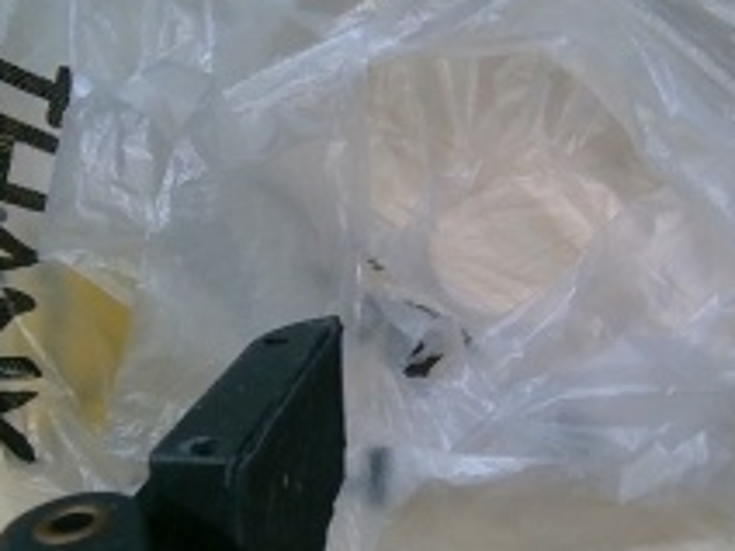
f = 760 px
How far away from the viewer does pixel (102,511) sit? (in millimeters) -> 70 mm
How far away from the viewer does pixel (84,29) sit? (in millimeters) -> 232 mm
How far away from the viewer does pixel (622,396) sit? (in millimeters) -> 176 mm
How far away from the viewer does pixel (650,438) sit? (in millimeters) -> 170 mm
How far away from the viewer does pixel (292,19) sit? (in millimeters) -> 216 mm
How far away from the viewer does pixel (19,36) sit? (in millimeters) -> 228 mm
